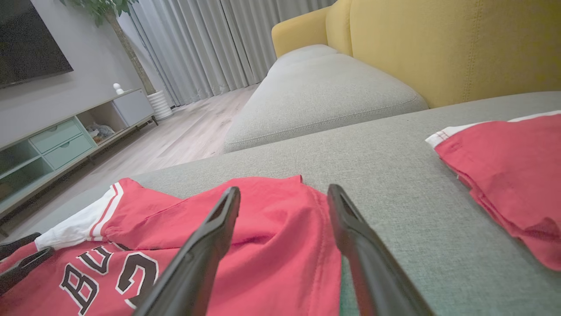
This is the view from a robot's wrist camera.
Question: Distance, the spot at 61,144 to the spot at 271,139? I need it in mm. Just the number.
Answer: 2095

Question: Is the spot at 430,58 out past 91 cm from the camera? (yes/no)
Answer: No.

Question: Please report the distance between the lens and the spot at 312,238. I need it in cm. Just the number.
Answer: 15.4

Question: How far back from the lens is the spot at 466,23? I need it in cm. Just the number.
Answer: 38.4

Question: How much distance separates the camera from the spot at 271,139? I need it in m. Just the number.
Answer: 0.554

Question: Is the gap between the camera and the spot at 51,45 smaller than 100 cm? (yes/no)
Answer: No.

